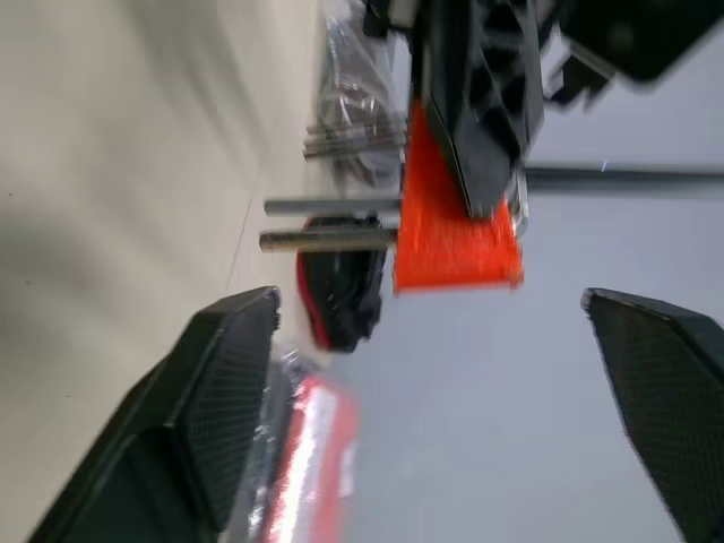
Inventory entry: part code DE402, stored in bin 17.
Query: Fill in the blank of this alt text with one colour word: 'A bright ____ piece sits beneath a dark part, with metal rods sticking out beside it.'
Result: Orange
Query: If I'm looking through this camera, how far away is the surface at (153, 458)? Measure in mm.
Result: 59
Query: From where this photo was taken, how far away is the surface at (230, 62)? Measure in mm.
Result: 305
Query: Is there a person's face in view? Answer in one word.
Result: No
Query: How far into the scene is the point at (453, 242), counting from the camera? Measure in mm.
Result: 106
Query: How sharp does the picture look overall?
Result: It is rather soft, with much of the scene blurred.
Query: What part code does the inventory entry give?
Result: DE402
